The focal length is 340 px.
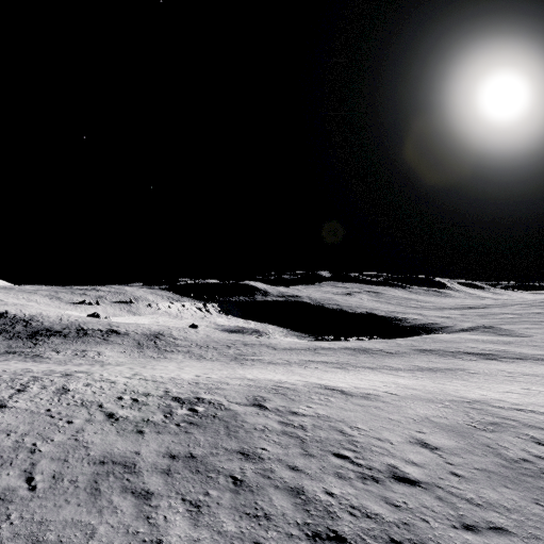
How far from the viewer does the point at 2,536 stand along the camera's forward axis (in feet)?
27.2

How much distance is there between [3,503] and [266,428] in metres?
8.62

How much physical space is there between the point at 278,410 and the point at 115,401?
27.4ft

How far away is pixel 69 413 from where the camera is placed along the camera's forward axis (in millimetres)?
15956

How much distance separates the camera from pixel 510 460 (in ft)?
38.5

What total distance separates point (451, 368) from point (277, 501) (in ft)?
118

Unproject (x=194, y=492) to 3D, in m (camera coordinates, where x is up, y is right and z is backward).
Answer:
(-6.38, -2.21, -9.95)

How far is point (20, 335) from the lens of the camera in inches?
2536

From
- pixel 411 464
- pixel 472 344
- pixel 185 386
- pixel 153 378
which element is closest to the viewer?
pixel 411 464

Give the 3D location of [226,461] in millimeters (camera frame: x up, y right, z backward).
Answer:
(-6472, -1521, -11659)

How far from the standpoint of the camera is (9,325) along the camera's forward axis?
72732 millimetres

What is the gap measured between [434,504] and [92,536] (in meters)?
8.84

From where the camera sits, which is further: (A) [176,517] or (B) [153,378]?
(B) [153,378]

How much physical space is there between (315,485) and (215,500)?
2.96 meters

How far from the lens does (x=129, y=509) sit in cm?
922

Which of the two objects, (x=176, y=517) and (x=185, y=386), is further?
(x=185, y=386)

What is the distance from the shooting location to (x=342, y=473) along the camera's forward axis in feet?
35.9

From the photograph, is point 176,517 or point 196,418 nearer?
point 176,517

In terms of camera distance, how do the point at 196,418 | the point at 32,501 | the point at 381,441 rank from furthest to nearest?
the point at 196,418
the point at 381,441
the point at 32,501

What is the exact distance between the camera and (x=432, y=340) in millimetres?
64820

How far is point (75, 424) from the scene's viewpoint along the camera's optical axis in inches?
578

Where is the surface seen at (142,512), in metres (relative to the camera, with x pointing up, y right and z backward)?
(-6.33, -3.37, -9.10)

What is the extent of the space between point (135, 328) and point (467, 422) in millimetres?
68294
